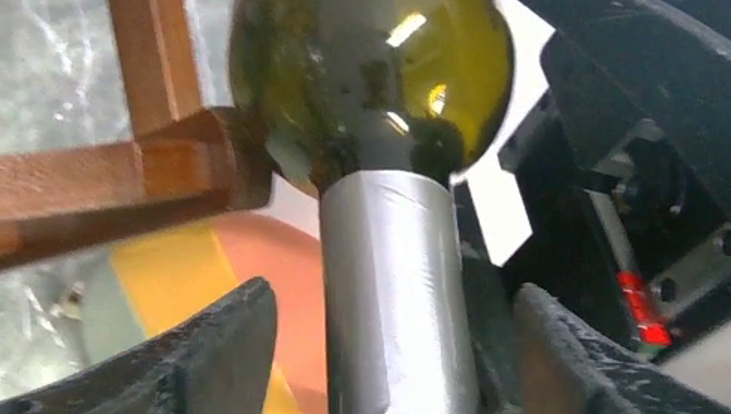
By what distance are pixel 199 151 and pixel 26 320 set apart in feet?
0.904

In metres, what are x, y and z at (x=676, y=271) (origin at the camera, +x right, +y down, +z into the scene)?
(0.073, 0.015, 0.144)

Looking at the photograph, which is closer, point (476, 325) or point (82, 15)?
point (476, 325)

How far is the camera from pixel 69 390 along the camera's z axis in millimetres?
87

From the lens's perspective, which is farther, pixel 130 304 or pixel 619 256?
pixel 130 304

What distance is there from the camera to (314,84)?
0.474 ft

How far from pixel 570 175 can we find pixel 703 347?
6.8 cm

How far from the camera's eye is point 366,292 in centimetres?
12.3

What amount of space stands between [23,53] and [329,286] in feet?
1.209

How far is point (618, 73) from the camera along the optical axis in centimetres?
12.6

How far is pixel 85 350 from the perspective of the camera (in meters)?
0.412

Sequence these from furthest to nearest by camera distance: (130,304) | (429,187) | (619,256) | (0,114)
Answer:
(0,114)
(130,304)
(619,256)
(429,187)

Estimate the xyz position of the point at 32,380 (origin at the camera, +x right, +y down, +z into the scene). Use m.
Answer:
(-0.191, 0.100, 0.386)

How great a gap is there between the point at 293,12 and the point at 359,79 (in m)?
0.022

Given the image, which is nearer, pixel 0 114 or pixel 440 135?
pixel 440 135

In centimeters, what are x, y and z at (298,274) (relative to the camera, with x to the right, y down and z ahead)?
(-2.7, 2.8, 26.8)

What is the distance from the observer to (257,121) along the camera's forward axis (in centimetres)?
16.2

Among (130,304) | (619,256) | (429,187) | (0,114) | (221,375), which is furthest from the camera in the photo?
(0,114)

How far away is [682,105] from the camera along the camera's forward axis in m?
0.118

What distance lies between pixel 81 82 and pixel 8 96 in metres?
0.049

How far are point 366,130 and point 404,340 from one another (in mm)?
47

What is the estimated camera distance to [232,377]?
11.6cm

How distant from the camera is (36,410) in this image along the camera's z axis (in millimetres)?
77
